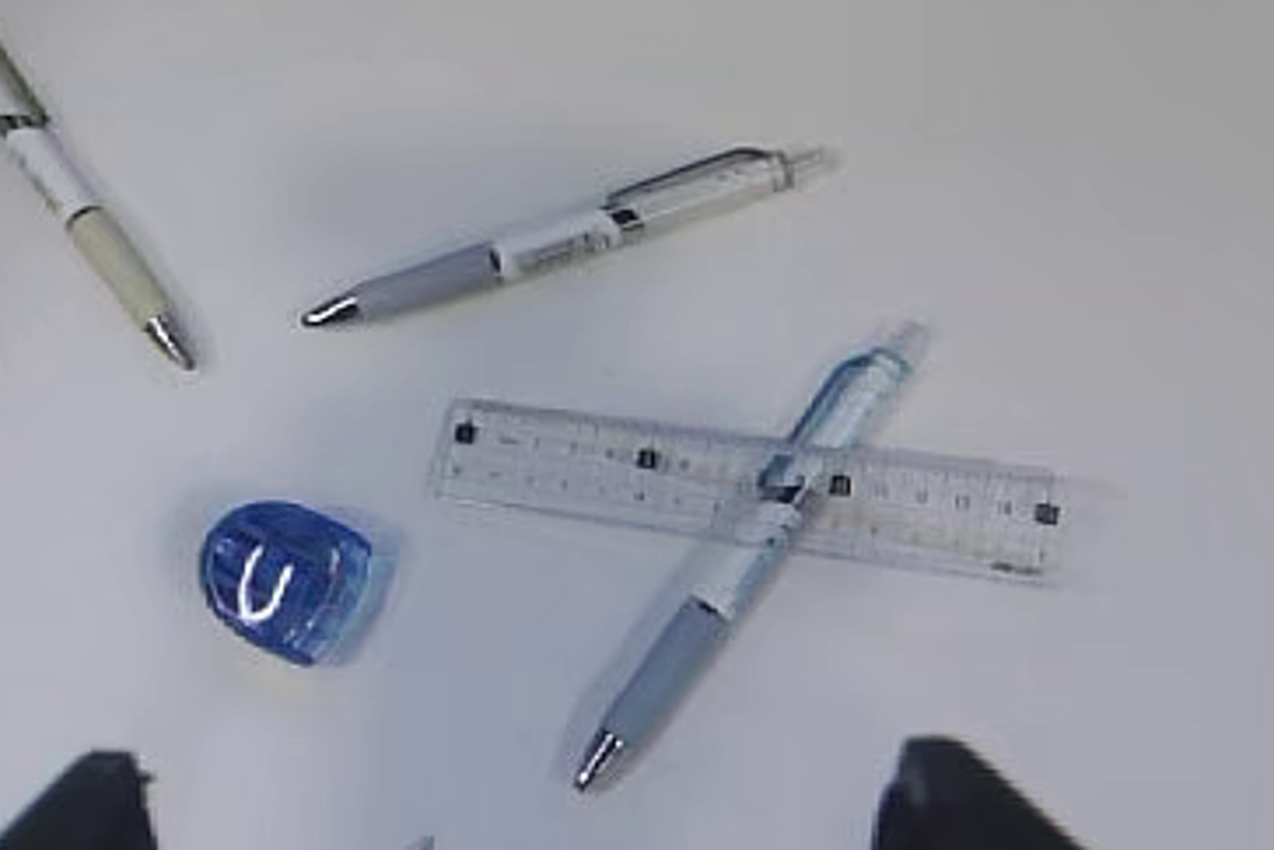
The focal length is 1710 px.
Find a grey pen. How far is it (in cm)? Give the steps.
Location: (740, 176)
Edge pixels: (306, 321), (818, 151)
Size in the image = sqrt((818 - 306)**2 + (321 - 151)**2) = 539 px
Real size ~ 14.7 cm
Depth = focal length * real size / size in the image = 1710 * 14.7 / 539 = 46.6 cm
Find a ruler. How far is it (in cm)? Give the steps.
Location: (904, 508)
Edge pixels: (439, 445), (1063, 530)
Size in the image = sqrt((1063 - 439)**2 + (530 - 445)**2) = 630 px
Real size ~ 16.1 cm
Depth = focal length * real size / size in the image = 1710 * 16.1 / 630 = 43.7 cm
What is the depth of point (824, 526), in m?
0.435
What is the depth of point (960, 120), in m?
0.470
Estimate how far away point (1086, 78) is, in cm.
47.1
